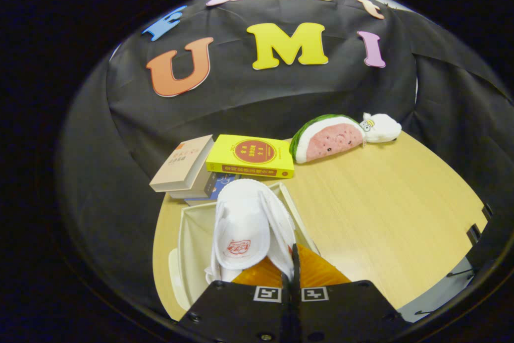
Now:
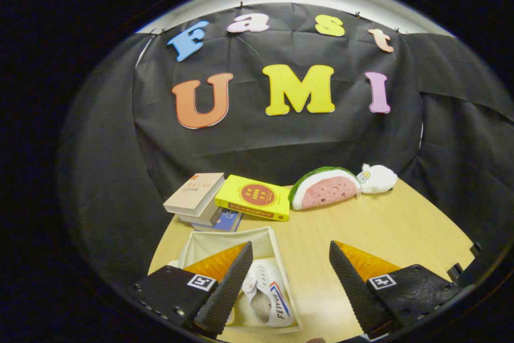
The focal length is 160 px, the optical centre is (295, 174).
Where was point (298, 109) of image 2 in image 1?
[289, 61]
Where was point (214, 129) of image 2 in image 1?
[195, 92]
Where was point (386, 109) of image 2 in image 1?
[382, 64]
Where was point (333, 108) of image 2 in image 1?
[326, 60]
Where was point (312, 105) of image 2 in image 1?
[304, 58]
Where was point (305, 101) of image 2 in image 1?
[296, 54]
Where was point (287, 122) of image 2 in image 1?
[277, 75]
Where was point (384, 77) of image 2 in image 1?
[376, 37]
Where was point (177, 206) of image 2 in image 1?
[164, 182]
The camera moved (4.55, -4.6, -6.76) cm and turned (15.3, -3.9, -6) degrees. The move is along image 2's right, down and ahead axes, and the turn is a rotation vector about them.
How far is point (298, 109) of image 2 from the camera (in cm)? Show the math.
Same point in image 1: (289, 61)
Lens distortion: too large to triangulate
Estimated depth ≈ 72.4 cm
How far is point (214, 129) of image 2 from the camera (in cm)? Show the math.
Same point in image 1: (195, 92)
Lens distortion: too large to triangulate
Estimated depth ≈ 67.9 cm
